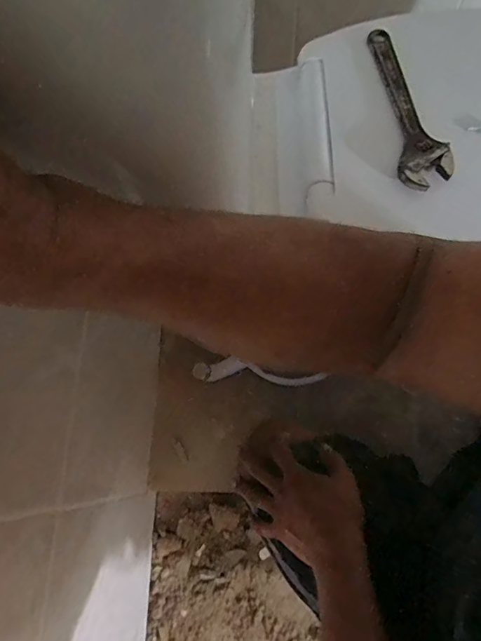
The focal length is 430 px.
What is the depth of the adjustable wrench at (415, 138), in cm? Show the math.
Edges: (386, 31), (423, 191)
Actual size across the view ≈ 16.1 cm
Size in the image = √((423 − 386)² + (191 − 31)²) = 164 px
Distance from the camera = focal length × actual size / size in the image = 430 × 16.1 / 164 = 42.2 cm
